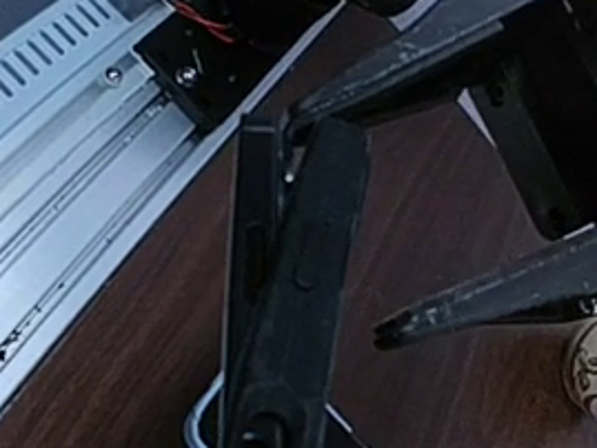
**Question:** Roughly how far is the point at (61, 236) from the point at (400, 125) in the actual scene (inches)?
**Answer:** 12.0

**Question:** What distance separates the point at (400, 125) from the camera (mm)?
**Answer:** 577

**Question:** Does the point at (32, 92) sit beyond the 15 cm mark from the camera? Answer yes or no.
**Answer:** Yes.

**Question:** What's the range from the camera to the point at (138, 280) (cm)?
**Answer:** 37.9

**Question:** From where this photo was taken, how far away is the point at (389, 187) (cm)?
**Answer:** 54.1

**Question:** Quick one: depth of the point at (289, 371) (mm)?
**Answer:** 93

